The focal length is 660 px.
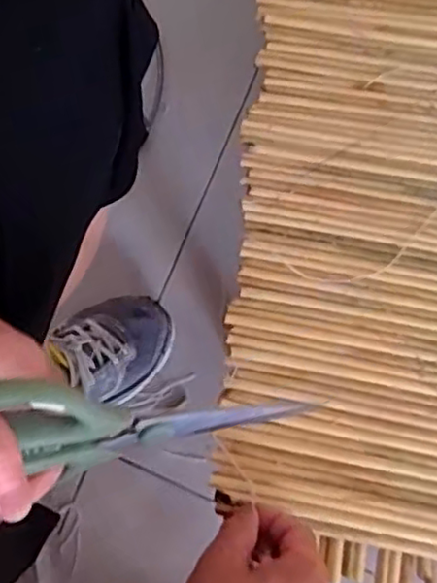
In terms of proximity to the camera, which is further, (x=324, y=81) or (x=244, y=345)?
(x=324, y=81)

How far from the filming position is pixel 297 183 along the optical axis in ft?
1.600

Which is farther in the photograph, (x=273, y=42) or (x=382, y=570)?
(x=273, y=42)

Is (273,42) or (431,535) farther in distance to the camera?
(273,42)

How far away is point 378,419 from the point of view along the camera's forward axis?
0.461 meters

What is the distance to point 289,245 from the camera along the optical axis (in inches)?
18.81

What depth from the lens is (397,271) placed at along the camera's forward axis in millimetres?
480

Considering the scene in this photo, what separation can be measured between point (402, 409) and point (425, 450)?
2.9 cm

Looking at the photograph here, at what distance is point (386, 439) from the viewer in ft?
1.506

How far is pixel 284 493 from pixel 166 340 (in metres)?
0.259

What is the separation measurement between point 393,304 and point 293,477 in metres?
0.137

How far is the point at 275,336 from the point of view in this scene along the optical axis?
46.1 centimetres

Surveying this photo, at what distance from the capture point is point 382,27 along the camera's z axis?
1.677ft

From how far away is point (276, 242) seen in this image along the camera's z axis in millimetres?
477

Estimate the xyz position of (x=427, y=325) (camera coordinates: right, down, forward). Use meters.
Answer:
(0.144, 0.022, 0.476)

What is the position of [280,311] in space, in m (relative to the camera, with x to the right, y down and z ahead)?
(0.042, 0.013, 0.465)

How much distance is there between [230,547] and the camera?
37.6 cm

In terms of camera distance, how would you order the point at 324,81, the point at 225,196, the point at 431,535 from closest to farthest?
1. the point at 431,535
2. the point at 324,81
3. the point at 225,196

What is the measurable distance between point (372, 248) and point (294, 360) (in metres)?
0.099

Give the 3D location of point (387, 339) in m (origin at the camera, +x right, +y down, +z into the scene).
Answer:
(0.115, 0.031, 0.472)

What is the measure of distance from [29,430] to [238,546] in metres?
0.148

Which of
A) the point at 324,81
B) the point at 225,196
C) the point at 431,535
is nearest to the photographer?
the point at 431,535
